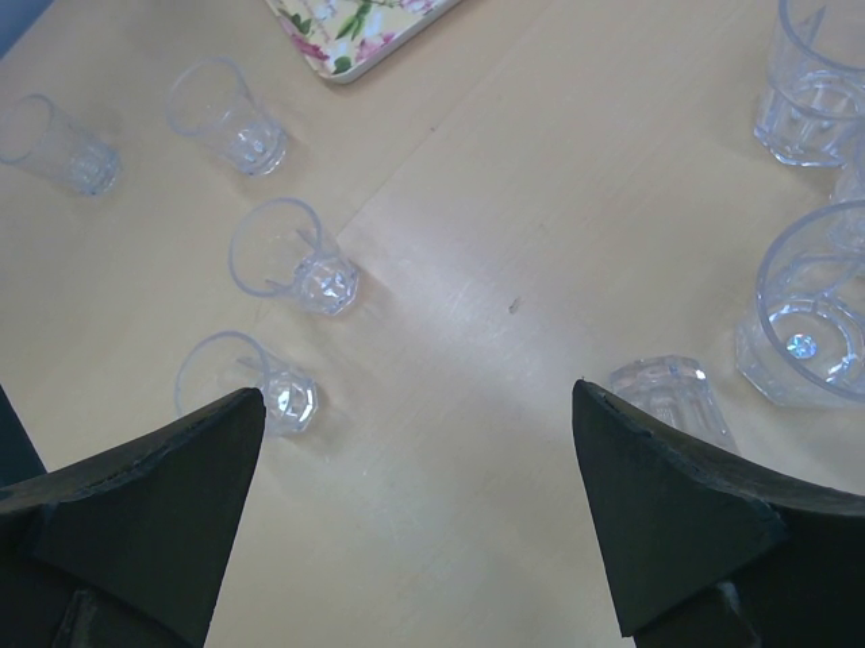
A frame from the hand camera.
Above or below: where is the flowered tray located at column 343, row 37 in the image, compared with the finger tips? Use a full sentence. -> The flowered tray located at column 343, row 37 appears above the finger tips in the image.
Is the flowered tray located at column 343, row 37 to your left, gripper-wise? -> yep
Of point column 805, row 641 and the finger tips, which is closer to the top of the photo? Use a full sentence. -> The finger tips are closer to the top edge than point column 805, row 641.
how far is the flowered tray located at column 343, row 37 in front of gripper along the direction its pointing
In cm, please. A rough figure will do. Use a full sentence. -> The approach depth from the fingertips to the flowered tray located at column 343, row 37 is about 39 centimeters.
